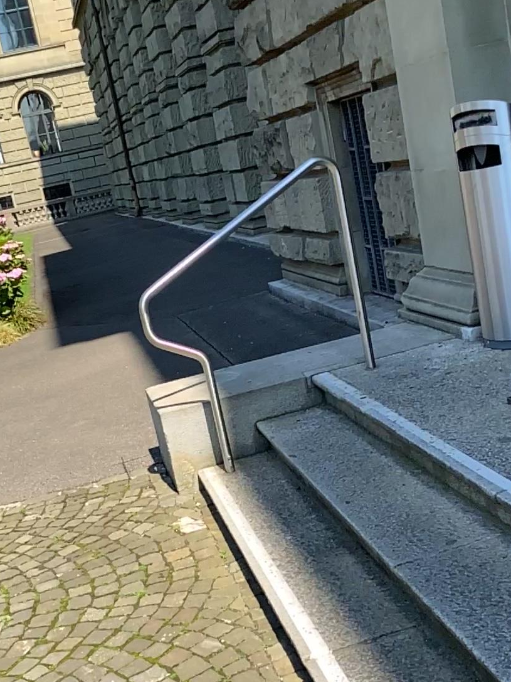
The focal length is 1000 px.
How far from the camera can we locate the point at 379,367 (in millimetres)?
4554

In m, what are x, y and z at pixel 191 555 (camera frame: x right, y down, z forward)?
(-0.25, 0.84, 3.88)

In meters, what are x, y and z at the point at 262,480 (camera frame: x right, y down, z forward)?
(0.03, 0.59, 4.21)

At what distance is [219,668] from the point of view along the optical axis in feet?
9.81

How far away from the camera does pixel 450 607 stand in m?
2.63

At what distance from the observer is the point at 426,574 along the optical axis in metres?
2.81

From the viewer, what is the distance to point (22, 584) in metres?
3.95

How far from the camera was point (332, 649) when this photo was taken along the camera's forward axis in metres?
2.74

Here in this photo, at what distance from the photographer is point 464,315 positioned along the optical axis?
4.91 metres

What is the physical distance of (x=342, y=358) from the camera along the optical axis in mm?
4954

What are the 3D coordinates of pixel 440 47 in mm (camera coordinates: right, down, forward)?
(853, -1344, 4740)

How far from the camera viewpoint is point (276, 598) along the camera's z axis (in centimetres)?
324
